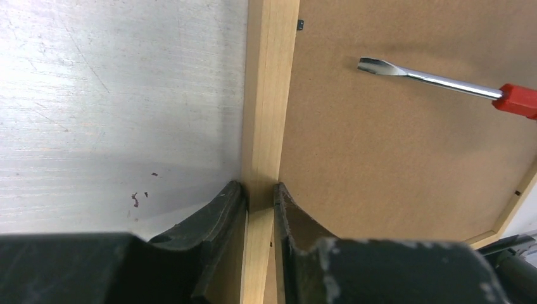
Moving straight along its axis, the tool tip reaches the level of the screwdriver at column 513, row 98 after 0.014 meters.
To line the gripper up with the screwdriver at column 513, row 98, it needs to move 0.113 meters to the right.
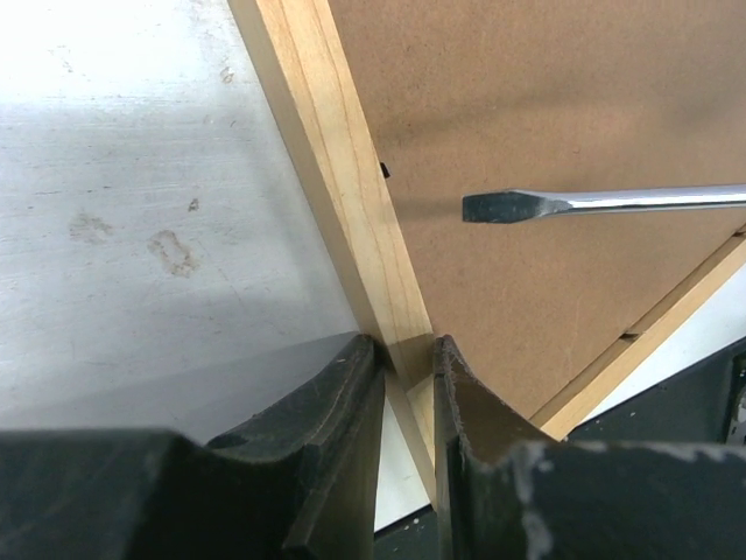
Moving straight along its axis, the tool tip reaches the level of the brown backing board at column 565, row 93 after 0.073 meters.
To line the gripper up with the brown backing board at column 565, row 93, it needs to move 0.052 meters to the right.
